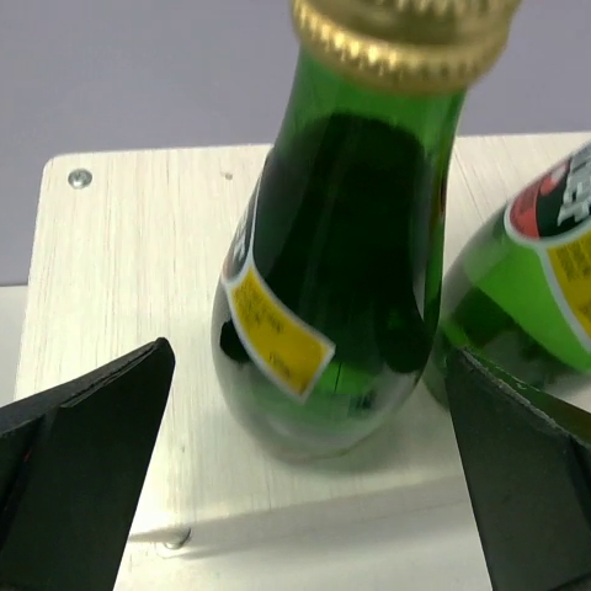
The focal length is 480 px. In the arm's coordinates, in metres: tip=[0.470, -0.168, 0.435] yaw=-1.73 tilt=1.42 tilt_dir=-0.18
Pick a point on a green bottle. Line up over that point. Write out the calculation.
Green bottle: at (570, 280)
Going straight down, the gripper lands at: (307, 355)
Gap right in the image ≈ 0.068 m
Gap up in the image ≈ 0.012 m
Image right, in the arm's axes = (cos(yaw), sin(yaw)) = (cos(-1.73), sin(-1.73)) = (-0.159, -0.987)
Image up, in the arm's axes = (-sin(yaw), cos(yaw)) = (0.987, -0.159)
Move = gap right * image right + gap up * image up = 0.068 * (-0.159, -0.987) + 0.012 * (0.987, -0.159) = (0.001, -0.069) m
New position = tip + move = (0.470, -0.168) + (0.001, -0.069) = (0.471, -0.237) m
Distance to move = sqrt(0.001^2 + (-0.069)^2) = 0.069 m
Already lined up (within 0.02 m)? 0.069 >= 0.02, so no
